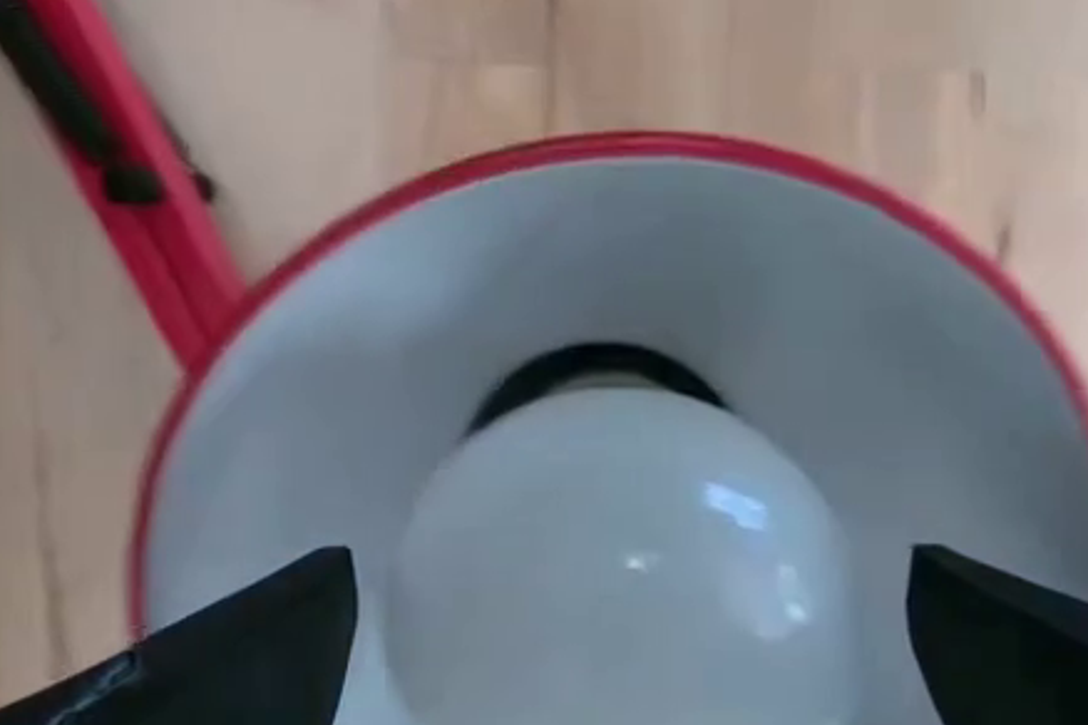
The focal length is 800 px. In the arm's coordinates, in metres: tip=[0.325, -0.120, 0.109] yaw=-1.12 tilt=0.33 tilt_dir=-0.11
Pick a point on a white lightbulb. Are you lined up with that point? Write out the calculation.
White lightbulb: at (617, 612)
Going straight down, the gripper lands at: (634, 577)
Error right in the picture ≈ -0.007 m
Error up in the picture ≈ 0.001 m
Picture right, in the arm's axes = (cos(yaw), sin(yaw)) = (cos(-1.12), sin(-1.12)) = (0.436, -0.900)
Picture up, in the arm's axes = (-sin(yaw), cos(yaw)) = (0.900, 0.436)
Move = error right × picture right + error up × picture up = -0.007 × (0.436, -0.900) + 0.001 × (0.900, 0.436) = (-0.002, 0.007) m
Target = tip + move = (0.325, -0.120) + (-0.002, 0.007) = (0.323, -0.113) m
Length of the move = √((-0.002)² + 0.007²) = 0.007 m
Lined up (within 0.02 m)? 0.007 < 0.02, so yes
